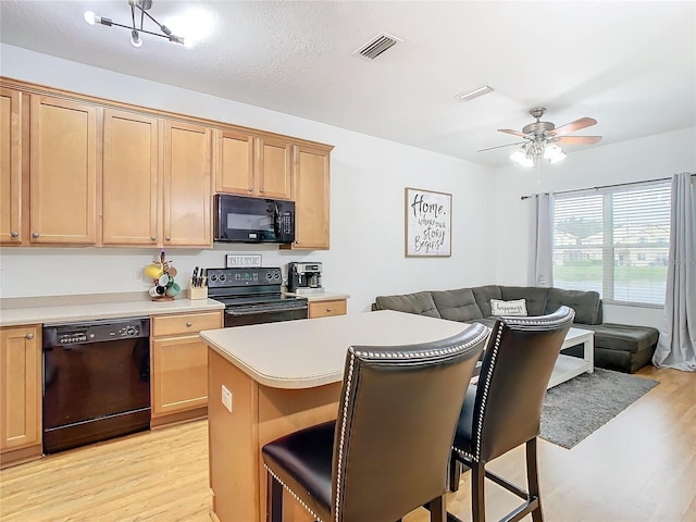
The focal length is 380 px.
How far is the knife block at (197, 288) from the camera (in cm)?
316.4
